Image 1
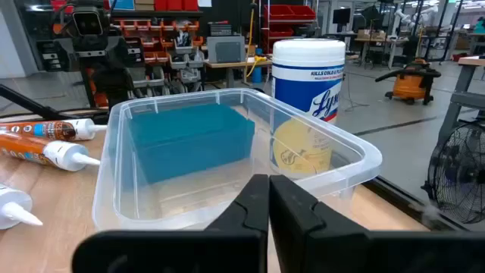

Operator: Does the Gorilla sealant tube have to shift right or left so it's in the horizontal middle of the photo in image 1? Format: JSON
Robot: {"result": "right"}
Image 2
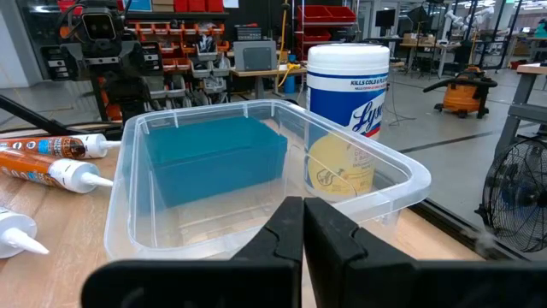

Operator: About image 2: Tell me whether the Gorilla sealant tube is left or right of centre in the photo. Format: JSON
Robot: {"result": "left"}
